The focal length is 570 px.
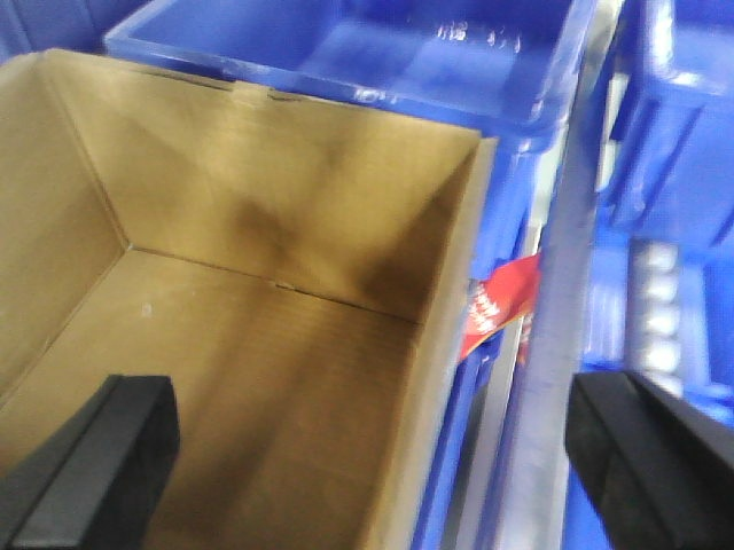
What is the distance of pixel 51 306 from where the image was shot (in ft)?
1.53

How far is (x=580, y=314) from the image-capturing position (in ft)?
1.46

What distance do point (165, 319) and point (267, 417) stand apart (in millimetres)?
137

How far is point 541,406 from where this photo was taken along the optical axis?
0.40m

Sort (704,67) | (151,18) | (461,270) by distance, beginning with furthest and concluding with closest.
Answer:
(704,67) → (151,18) → (461,270)

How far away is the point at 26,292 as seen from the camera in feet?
1.45

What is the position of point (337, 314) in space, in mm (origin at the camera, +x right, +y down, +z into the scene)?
(-25, 51, 492)

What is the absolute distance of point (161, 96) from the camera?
0.41 m

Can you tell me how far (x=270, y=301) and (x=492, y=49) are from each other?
1.639 ft

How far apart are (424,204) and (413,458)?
221 millimetres

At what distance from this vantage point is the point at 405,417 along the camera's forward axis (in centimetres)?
22.3

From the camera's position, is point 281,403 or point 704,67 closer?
point 281,403

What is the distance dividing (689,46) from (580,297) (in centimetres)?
40.6

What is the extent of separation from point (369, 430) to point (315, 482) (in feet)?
0.18

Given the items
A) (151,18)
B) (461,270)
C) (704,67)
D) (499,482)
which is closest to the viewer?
(461,270)

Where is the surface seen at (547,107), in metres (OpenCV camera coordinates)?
(0.120, -0.099, 0.377)

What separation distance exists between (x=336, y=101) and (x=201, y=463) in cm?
27.0

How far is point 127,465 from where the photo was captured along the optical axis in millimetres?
92

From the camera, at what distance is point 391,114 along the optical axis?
1.212ft

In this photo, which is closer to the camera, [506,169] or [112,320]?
[506,169]

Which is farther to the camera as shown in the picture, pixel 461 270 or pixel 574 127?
pixel 574 127

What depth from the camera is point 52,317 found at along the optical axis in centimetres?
46.9

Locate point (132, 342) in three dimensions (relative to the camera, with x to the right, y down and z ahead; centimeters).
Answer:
(-19.6, 7.2, 47.6)
